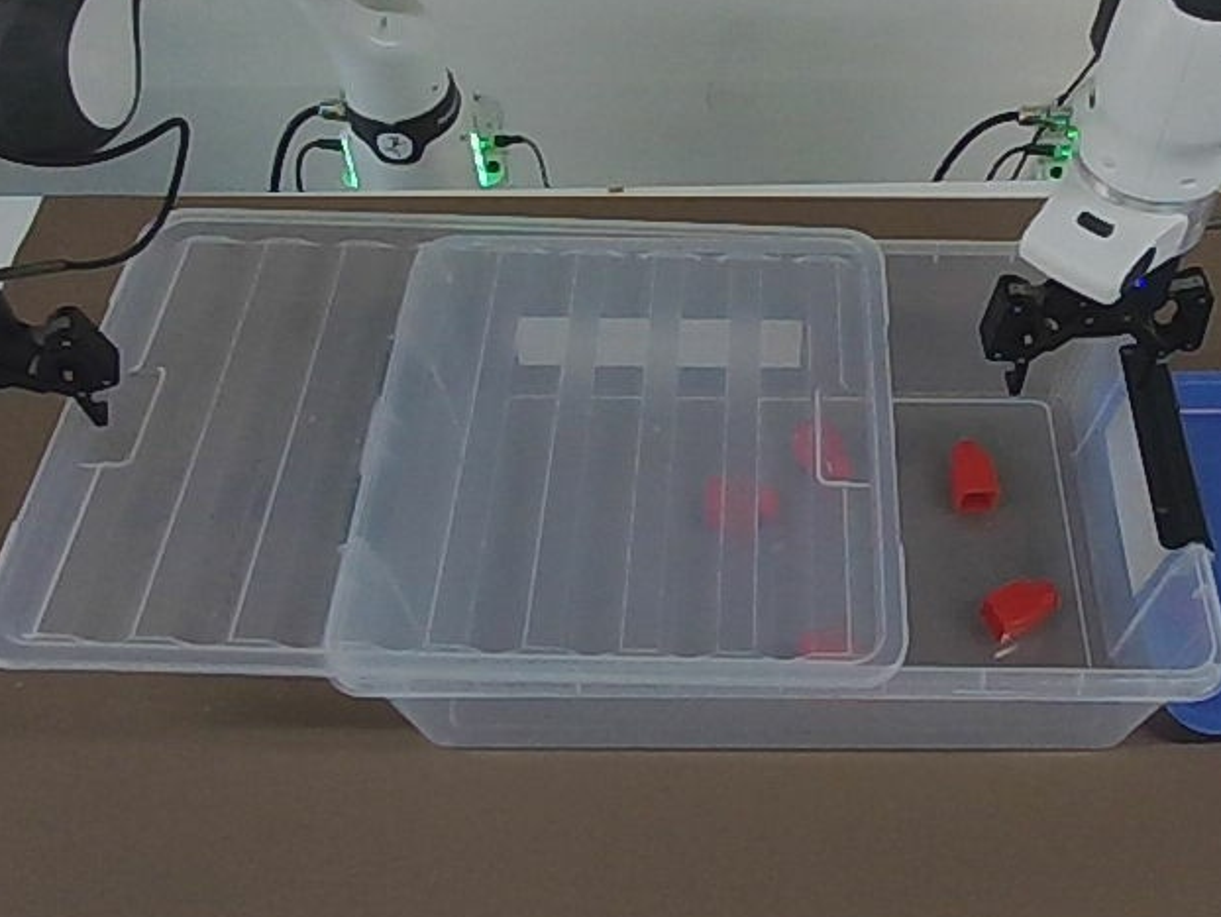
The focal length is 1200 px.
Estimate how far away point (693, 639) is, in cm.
76.1
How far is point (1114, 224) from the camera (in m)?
0.688
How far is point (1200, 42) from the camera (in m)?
0.601
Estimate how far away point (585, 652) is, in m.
0.753
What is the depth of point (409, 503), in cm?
81.9
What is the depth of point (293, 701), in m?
0.920
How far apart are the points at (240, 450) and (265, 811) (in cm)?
26.5
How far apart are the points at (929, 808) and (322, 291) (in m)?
0.597
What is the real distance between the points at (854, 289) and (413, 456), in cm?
35.4
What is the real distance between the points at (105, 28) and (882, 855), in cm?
71.3
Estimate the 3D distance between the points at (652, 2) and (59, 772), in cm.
129.5
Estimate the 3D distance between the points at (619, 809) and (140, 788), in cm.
35.1
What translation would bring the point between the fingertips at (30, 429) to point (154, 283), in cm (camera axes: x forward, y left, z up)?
7.4, -4.8, 11.0
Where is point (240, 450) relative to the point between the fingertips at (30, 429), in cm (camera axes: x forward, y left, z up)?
-0.8, -15.0, -1.5
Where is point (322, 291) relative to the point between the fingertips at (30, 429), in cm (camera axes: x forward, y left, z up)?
7.7, -17.5, 10.5
